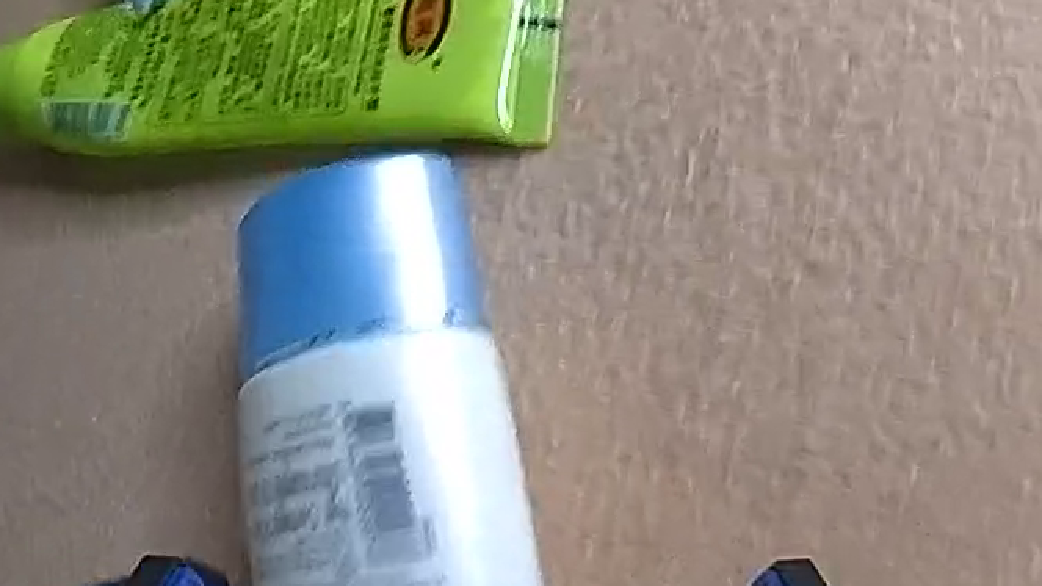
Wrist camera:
The light-blue cap less wide than 2.1 centimetres? Reply YES or NO.
Answer:
NO
whats closer to the camera the green tube or the light-blue cap
Answer:
the light-blue cap
